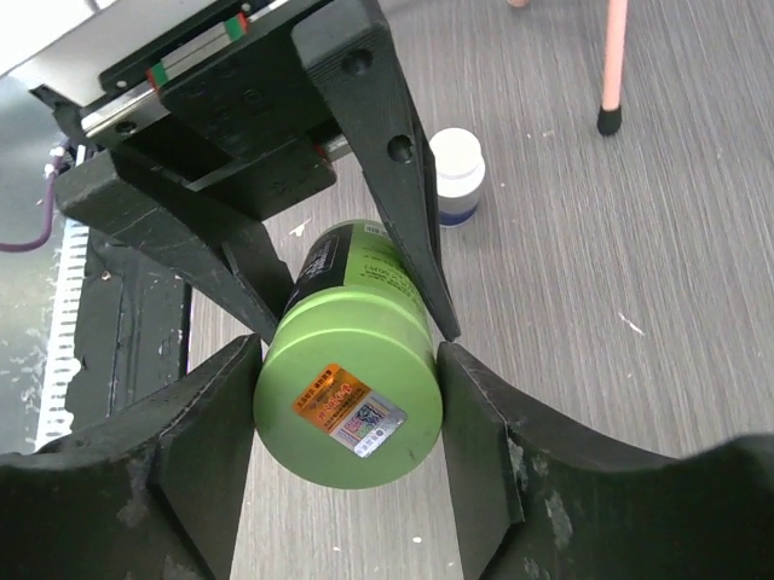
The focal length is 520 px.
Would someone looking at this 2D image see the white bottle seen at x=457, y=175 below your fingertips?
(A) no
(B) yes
A
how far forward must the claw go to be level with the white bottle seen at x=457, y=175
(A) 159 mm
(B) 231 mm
B
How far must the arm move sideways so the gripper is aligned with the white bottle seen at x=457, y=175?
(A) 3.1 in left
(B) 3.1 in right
B
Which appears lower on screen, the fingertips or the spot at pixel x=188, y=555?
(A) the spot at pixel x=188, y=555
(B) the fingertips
A
